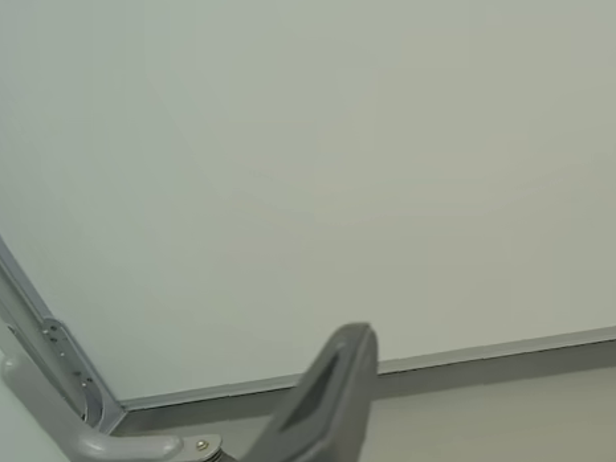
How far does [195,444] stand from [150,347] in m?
0.167

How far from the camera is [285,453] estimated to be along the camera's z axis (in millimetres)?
83

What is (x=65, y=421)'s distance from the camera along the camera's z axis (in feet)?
3.013

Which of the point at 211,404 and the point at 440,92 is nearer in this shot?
the point at 440,92

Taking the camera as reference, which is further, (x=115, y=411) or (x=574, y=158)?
(x=115, y=411)

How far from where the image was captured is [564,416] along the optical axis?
2.429ft

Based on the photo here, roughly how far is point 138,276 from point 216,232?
0.140 metres

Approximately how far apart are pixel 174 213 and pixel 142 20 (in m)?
0.225

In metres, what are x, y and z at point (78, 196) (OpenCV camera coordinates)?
(-0.272, -0.039, 0.900)

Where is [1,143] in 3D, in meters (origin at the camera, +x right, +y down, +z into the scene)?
(-0.354, -0.100, 0.898)

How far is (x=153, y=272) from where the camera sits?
92.2cm

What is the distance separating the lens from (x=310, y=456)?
0.082 metres

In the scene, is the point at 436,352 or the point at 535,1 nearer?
the point at 535,1

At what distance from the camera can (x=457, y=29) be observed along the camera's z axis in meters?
0.663

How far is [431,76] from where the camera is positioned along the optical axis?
692mm

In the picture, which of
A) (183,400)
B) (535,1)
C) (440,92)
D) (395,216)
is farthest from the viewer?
(183,400)

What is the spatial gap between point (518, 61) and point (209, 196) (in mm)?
400

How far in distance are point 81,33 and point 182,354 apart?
428mm

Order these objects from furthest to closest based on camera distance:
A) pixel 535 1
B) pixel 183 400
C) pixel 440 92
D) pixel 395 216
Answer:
pixel 183 400 → pixel 395 216 → pixel 440 92 → pixel 535 1

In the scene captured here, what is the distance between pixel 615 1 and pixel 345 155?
33.1cm

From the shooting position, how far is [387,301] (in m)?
0.833

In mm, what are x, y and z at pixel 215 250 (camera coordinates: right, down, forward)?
(-111, 28, 878)

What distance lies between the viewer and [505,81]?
0.668 meters
